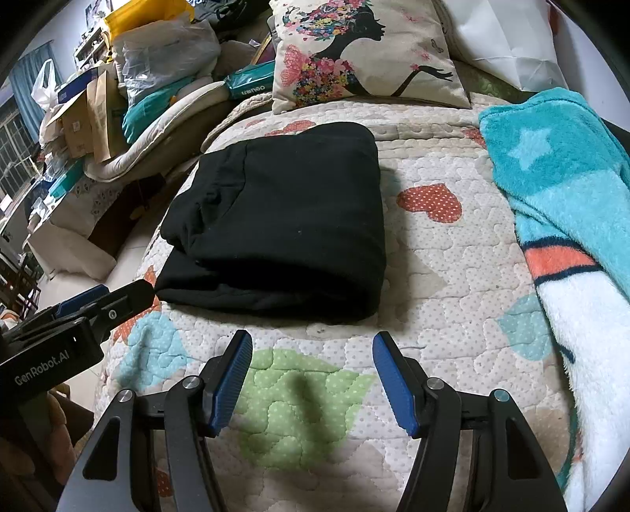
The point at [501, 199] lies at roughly 18.3 centimetres from the camera.
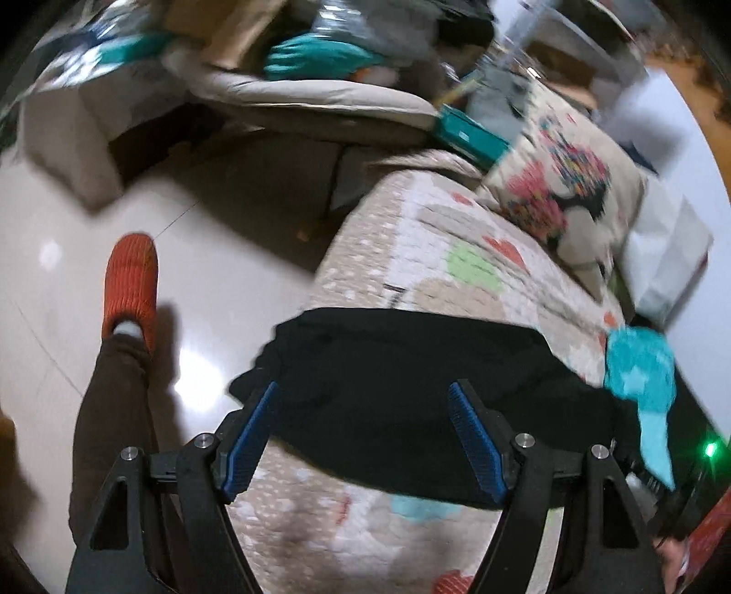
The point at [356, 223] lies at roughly 40.1 centimetres from the camera.
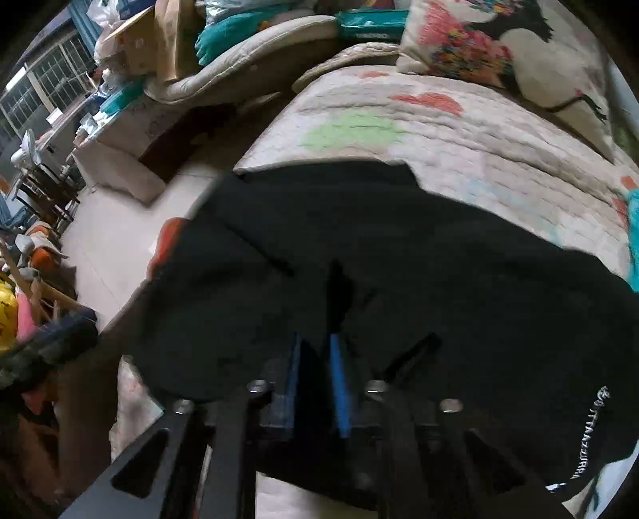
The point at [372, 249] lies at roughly 13.7 centimetres from the camera.
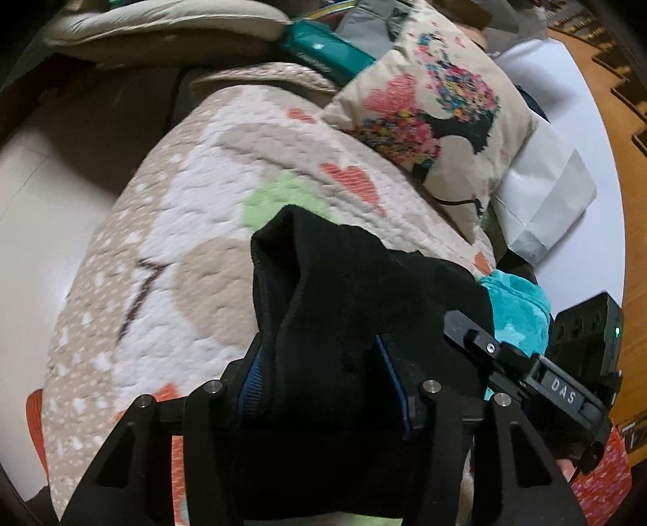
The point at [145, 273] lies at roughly 13.8 centimetres from the camera.
